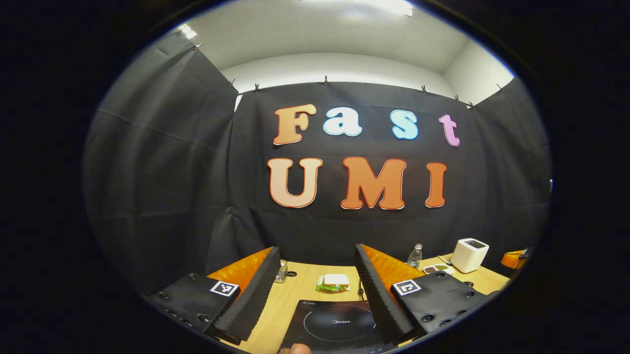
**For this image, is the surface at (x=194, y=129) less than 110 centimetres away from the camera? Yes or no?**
yes

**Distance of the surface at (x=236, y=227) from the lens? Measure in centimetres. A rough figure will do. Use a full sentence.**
Along the camera's viewing axis, the surface at (x=236, y=227) is 86 centimetres out.

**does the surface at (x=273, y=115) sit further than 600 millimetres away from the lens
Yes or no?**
yes

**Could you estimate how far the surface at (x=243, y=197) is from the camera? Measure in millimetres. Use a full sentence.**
Measured from the camera, the surface at (x=243, y=197) is 903 millimetres away.

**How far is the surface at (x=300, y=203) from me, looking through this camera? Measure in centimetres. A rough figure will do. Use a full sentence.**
Relative to the camera, the surface at (x=300, y=203) sits at a depth of 87 centimetres.

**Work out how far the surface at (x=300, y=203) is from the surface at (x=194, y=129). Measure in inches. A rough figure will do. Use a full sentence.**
The direct distance between the surface at (x=300, y=203) and the surface at (x=194, y=129) works out to 30 inches.

